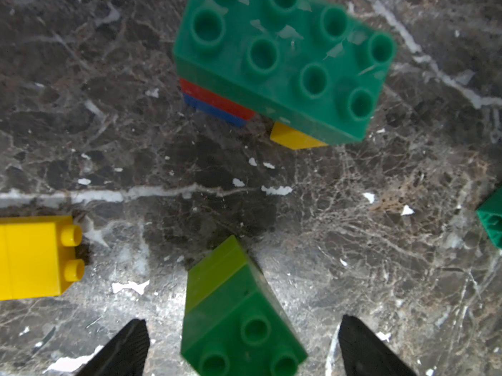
Sorting objects by depth in ascending order, with depth measured from the camera, which comes last, the yellow brick located at (15, 261) or the green brick located at (297, 61)?
[A] the yellow brick [B] the green brick
-> A
Subtracting the camera distance of the green brick located at (297, 61) from that of the yellow brick located at (15, 261), is the result positive or negative?
[A] negative [B] positive
-> B
From the camera's spot, on which side of the green brick located at (297, 61) should I tell someone to look for the yellow brick located at (15, 261), right or left?
[A] right [B] left
-> B
If the picture were rotated 90 degrees clockwise, would the yellow brick located at (15, 261) appear below or above the green brick located at (297, 61)?
[A] above [B] below
-> A
